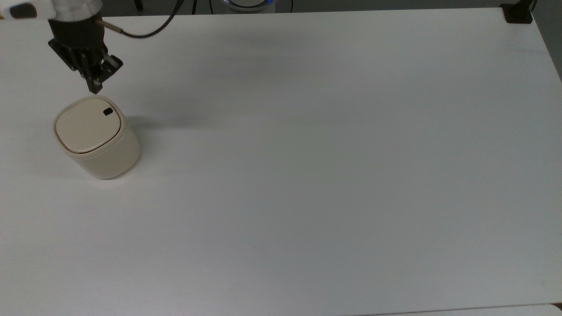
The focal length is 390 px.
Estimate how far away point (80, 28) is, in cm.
56.5
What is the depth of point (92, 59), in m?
0.632
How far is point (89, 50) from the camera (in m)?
0.618
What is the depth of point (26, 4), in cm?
51.2
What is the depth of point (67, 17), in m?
0.539
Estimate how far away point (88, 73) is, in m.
0.666
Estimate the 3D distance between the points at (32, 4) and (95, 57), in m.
0.123
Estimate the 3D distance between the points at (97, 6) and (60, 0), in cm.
5.2
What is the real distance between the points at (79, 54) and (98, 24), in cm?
6.7
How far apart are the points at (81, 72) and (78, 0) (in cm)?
17.5
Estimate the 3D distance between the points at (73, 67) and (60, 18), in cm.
14.7
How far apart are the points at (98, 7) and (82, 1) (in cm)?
3.3
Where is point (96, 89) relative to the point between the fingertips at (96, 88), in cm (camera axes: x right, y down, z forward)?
0.7, 0.3, -1.3
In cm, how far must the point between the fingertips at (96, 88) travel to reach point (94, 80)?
3.2
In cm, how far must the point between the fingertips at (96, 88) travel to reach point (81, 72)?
5.0
